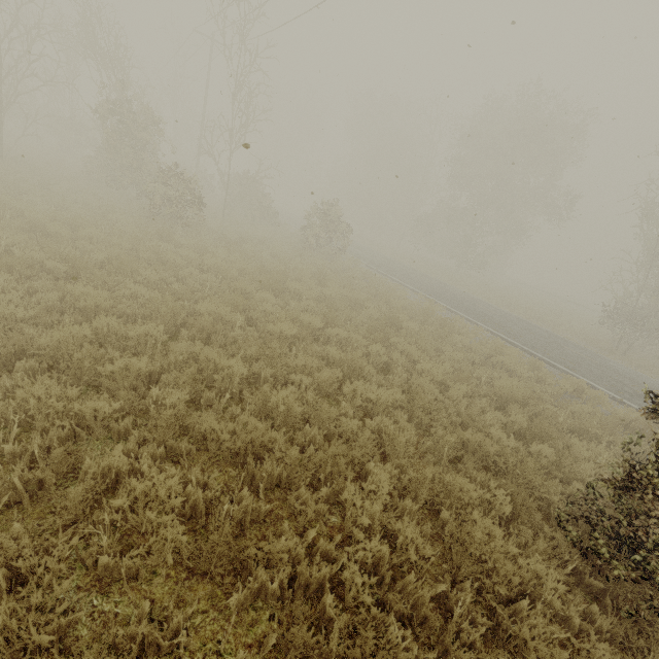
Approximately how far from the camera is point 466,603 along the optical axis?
3057 millimetres

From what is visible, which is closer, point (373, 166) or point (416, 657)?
point (416, 657)

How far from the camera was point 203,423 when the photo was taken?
4102 millimetres

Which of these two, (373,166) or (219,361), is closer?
(219,361)

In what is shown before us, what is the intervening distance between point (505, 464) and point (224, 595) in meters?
5.00

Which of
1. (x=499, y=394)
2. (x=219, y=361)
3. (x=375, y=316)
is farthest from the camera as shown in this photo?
(x=375, y=316)

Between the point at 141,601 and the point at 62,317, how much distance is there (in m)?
5.06

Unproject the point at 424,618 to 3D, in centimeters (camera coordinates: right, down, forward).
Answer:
(89, 271, 309)

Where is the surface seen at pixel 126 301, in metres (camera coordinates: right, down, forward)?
(-4.24, -0.59, 6.86)

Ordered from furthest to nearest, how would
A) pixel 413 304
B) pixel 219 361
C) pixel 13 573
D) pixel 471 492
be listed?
pixel 413 304
pixel 219 361
pixel 471 492
pixel 13 573

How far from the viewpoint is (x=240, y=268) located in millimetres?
11492

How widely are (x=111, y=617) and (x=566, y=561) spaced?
503 centimetres

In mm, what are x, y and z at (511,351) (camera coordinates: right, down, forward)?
(5947, 724, 10781)

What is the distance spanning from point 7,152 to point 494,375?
25.2 m

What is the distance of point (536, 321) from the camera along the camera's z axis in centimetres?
2211

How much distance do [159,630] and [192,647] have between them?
11.8 inches

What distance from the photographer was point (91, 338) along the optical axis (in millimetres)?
5316

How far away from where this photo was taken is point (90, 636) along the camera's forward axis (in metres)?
2.46

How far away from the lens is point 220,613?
282cm

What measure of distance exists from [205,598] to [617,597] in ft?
16.4

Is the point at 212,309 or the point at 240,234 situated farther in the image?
the point at 240,234

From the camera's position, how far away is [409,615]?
323 cm

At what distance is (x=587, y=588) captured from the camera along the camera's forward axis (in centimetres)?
406
